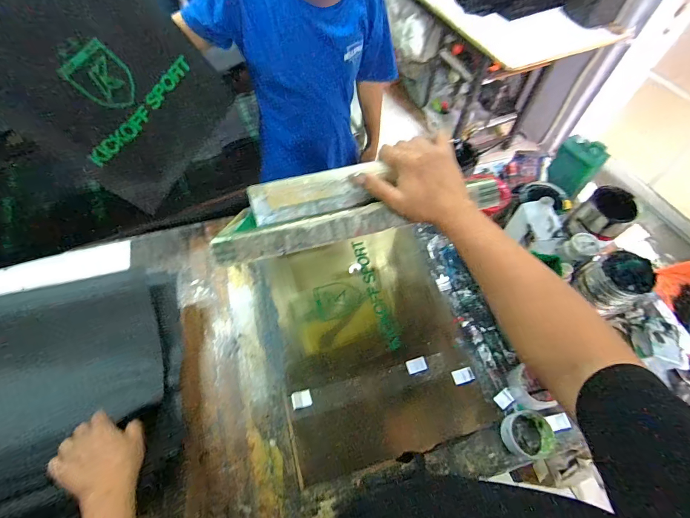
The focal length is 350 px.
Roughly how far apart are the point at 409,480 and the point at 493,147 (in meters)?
2.136

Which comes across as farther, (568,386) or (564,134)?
(564,134)

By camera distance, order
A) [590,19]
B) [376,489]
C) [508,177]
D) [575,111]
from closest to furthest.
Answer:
[376,489]
[508,177]
[590,19]
[575,111]

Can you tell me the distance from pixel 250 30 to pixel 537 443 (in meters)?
1.145

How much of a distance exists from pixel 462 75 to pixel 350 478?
1.991m

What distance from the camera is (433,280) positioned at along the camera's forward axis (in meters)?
0.874

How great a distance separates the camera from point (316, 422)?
2.310 feet

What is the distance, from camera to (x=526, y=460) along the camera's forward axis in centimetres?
65.9

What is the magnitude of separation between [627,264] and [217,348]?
0.881 m

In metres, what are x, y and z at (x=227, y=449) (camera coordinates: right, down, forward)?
(-0.228, 0.372, 0.677)

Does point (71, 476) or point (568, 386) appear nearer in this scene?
point (568, 386)

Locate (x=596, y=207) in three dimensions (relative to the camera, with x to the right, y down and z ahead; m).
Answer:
(0.561, -0.115, 0.775)

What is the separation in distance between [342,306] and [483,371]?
344mm

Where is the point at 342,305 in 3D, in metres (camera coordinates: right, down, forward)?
(-0.005, 0.111, 0.835)

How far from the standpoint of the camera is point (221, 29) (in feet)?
2.802

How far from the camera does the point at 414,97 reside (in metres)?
2.260

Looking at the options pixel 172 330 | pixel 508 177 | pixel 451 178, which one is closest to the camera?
pixel 451 178

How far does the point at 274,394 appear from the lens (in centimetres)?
73.1

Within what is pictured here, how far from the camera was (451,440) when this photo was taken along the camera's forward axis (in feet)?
2.273

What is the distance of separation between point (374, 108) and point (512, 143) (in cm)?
145.4

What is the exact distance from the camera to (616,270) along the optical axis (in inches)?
27.70

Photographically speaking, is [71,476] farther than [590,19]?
No

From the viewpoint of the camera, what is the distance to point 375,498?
638mm
